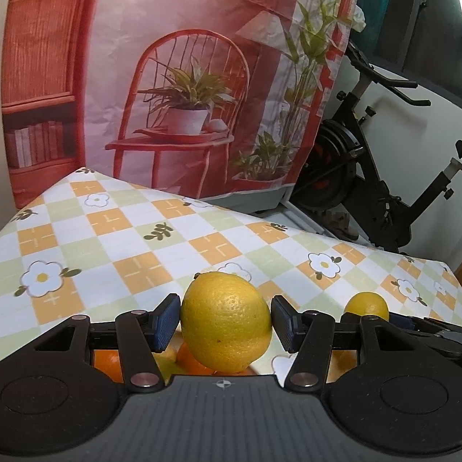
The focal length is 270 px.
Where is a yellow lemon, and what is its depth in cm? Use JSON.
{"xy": [225, 321], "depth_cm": 12.6}
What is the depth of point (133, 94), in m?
0.612
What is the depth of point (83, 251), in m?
0.310
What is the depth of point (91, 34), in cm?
43.3
